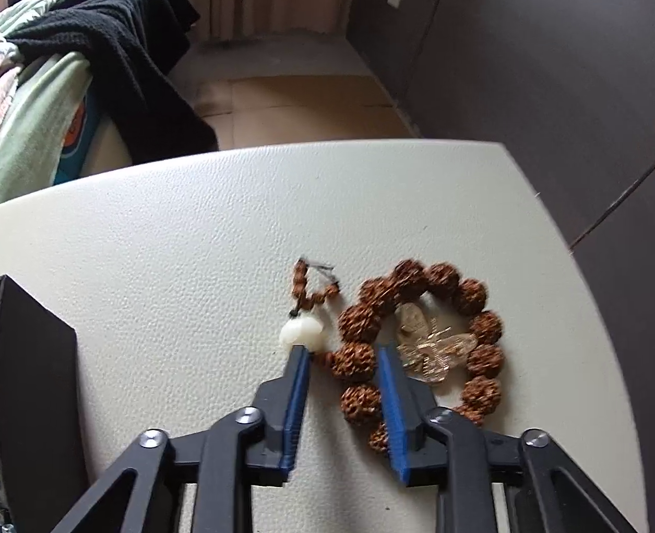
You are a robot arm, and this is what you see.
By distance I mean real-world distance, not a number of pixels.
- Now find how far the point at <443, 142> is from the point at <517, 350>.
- It comes to 16.0 centimetres.
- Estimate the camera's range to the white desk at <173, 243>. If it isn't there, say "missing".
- About 15.4 centimetres.
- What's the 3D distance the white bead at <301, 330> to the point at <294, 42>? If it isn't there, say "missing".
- Best guess: 149.8 centimetres.
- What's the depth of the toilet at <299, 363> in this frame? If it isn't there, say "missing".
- missing
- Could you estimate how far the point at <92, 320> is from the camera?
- Its depth is about 12.7 centimetres.
